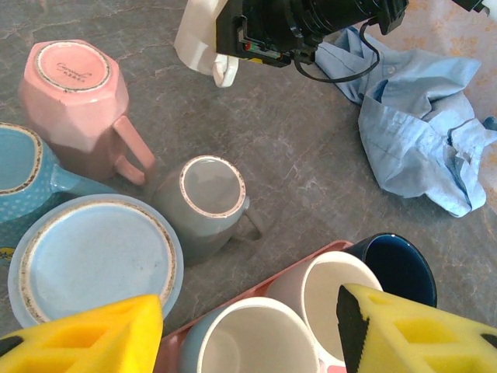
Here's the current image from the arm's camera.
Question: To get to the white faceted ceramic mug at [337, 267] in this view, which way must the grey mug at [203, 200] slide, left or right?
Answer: right

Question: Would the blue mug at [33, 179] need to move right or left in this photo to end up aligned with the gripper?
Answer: right

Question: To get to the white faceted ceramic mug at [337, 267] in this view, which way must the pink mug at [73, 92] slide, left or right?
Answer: right

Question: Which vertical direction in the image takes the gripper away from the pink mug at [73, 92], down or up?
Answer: down

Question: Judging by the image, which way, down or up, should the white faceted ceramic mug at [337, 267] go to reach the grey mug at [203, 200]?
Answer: up

